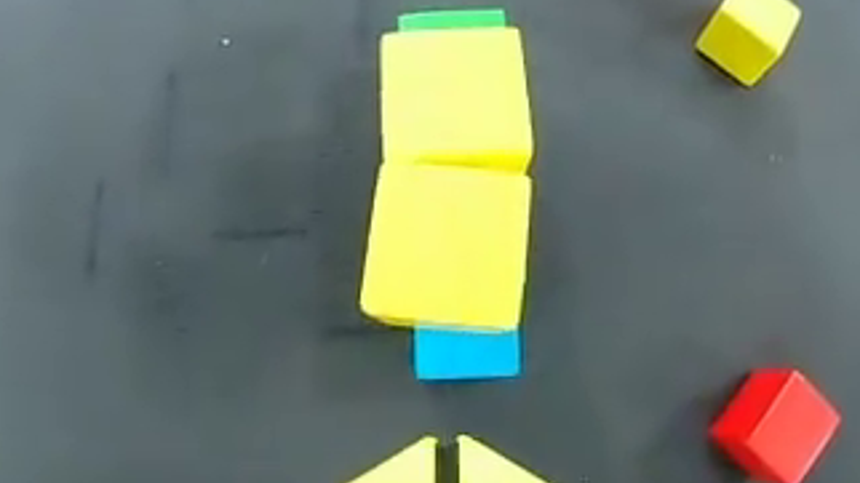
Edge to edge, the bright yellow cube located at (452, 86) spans 3.1 centimetres.
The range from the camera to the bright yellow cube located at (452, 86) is 11.7 centimetres.
